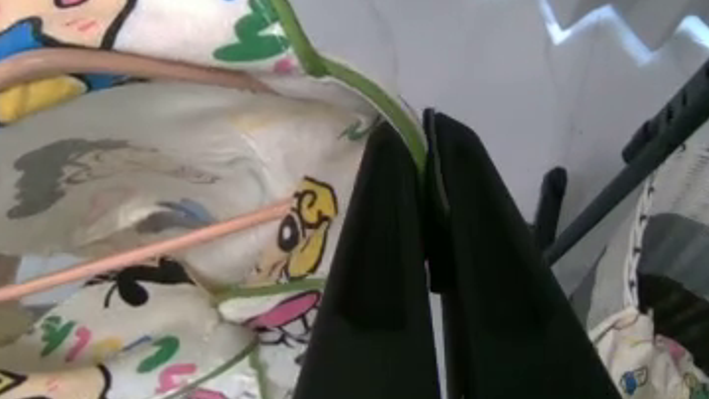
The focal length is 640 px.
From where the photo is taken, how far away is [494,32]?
131.1cm

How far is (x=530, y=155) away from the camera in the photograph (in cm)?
122.4

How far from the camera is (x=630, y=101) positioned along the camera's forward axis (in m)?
1.267

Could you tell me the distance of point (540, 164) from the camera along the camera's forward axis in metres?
1.219

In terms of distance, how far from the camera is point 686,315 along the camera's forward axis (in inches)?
37.56

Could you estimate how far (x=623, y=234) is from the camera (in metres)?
0.721

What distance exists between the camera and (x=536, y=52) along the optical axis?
4.254 ft

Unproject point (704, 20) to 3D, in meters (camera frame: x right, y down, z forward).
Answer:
(0.709, -0.362, 1.258)

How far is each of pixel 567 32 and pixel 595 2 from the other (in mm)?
80

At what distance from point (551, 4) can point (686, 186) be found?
0.634 m

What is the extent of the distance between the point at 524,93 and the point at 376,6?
36.0 centimetres

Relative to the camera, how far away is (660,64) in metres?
1.291

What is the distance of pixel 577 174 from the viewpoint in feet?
3.983

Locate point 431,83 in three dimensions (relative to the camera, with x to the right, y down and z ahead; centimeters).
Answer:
(15.3, -23.2, 127.2)

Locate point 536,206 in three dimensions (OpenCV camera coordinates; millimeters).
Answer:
(336, 12, 1189)
